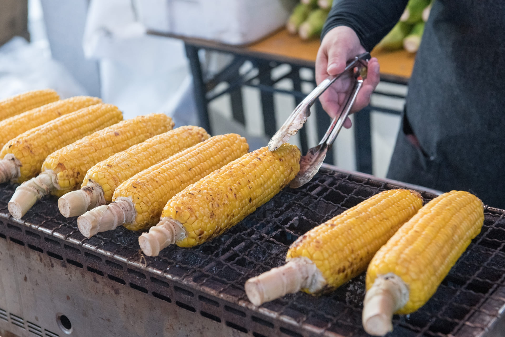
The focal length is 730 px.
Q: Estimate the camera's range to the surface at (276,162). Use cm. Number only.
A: 89.7
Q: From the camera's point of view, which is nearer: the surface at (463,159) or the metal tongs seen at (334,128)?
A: metal tongs seen at (334,128)
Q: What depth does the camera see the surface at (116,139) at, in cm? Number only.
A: 97.4
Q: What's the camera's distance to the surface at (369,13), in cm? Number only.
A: 114.0
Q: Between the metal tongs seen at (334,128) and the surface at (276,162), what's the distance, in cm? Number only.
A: 10.0
